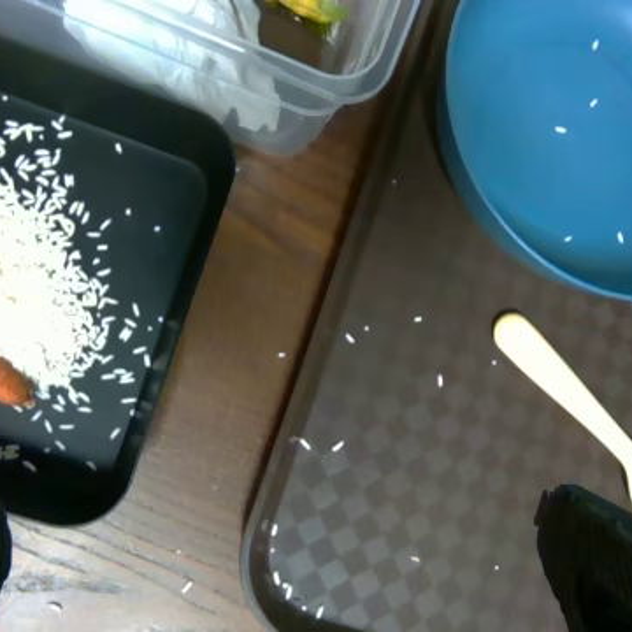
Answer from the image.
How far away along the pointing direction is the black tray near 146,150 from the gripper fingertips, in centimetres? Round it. 22 cm
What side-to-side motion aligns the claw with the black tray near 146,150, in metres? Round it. 0.06 m left
